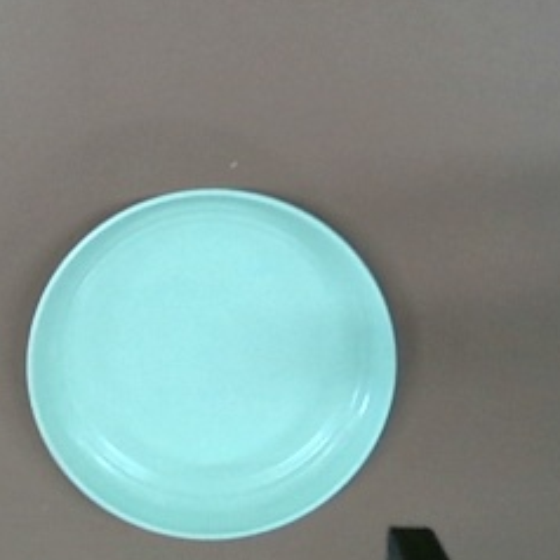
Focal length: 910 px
Would you mind estimating how wide the blue plate located at 210,365 is (metres)? Number only.
0.197

